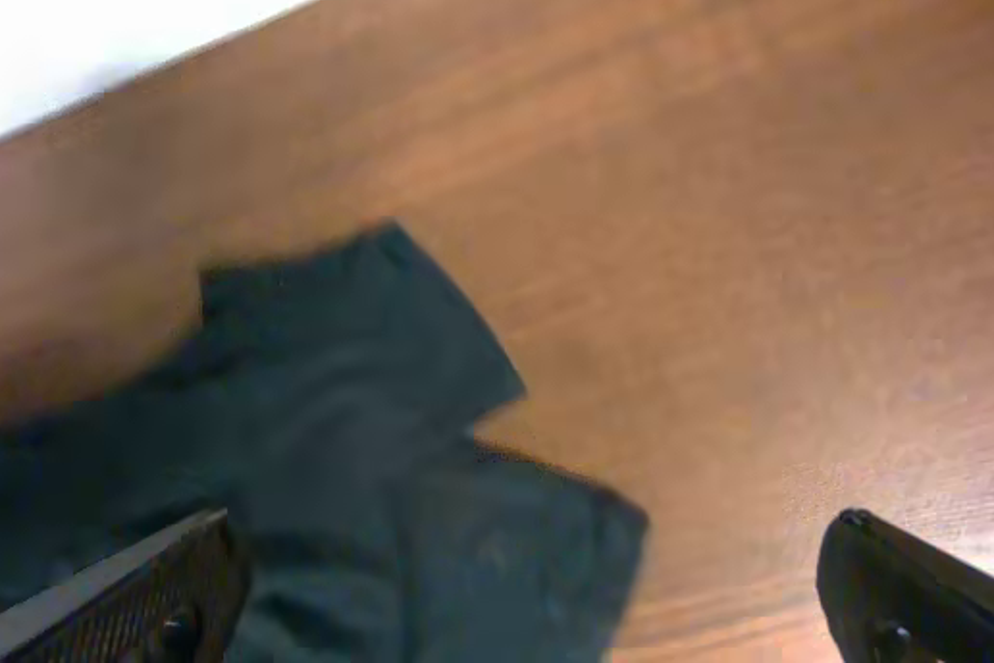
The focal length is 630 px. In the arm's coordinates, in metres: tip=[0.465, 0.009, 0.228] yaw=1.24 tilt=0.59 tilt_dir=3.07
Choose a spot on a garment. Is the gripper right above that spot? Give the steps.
Garment: pixel (444, 554)
Going straight down, the gripper lands at: (609, 443)
Error right in the picture ≈ -0.088 m
Error up in the picture ≈ -0.060 m
Picture right, in the arm's axes = (cos(yaw), sin(yaw)) = (cos(1.24), sin(1.24)) = (0.325, 0.946)
Picture up, in the arm's axes = (-sin(yaw), cos(yaw)) = (-0.946, 0.325)
Move = error right × picture right + error up × picture up = -0.088 × (0.325, 0.946) + (-0.060) × (-0.946, 0.325) = (0.028, -0.103) m
Target = tip + move = (0.465, 0.009) + (0.028, -0.103) = (0.493, -0.094) m
Distance to move = √(0.028² + (-0.103)²) = 0.107 m
Lined up (within 0.02 m)? 0.107 ≥ 0.02, so no
